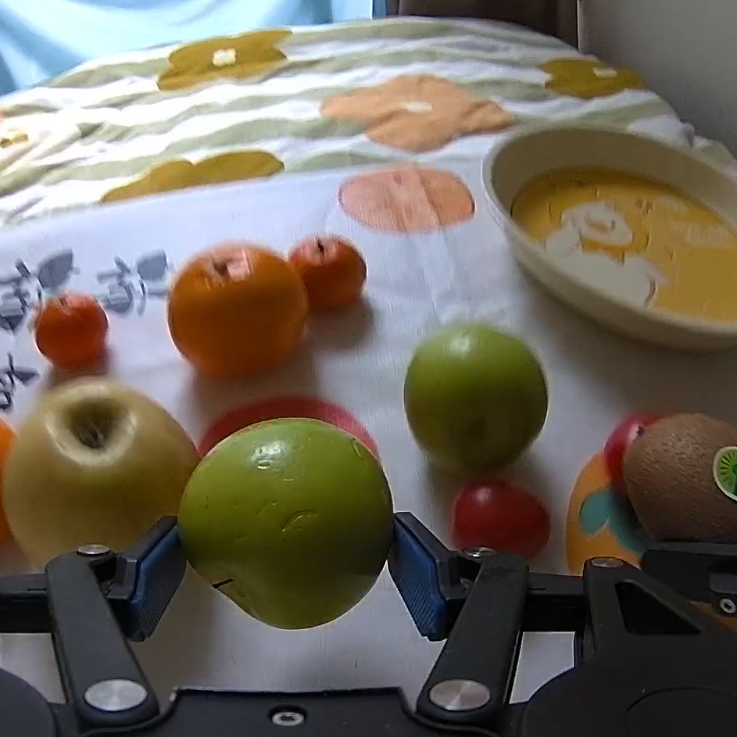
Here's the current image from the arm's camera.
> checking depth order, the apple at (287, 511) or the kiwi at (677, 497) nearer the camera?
the apple
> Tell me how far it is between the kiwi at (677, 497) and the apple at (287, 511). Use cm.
about 11.9 centimetres
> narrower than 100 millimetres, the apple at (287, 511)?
yes
